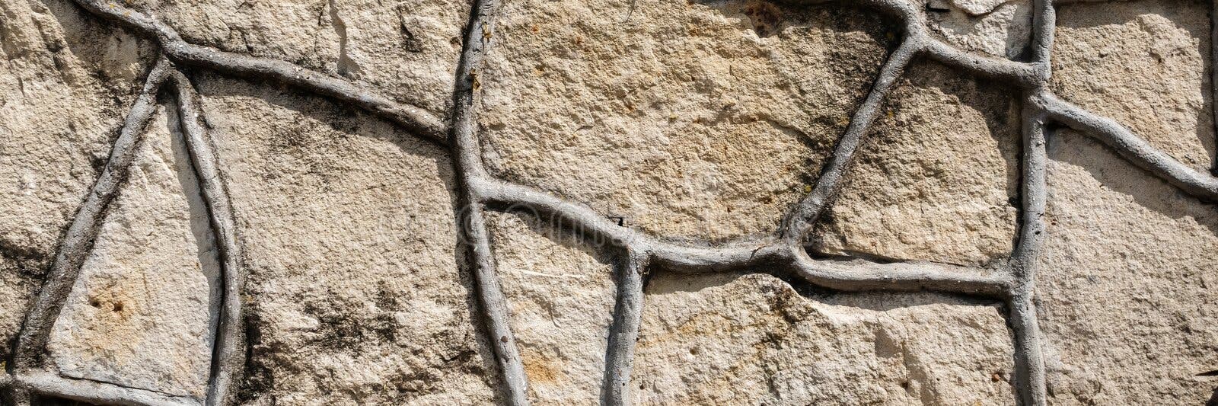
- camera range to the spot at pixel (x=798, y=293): 119 cm.
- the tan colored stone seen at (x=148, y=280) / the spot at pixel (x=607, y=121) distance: 50 cm.
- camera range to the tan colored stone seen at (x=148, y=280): 113 cm.
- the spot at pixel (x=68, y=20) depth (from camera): 113 cm.
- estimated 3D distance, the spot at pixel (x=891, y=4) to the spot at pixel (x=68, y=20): 86 cm.
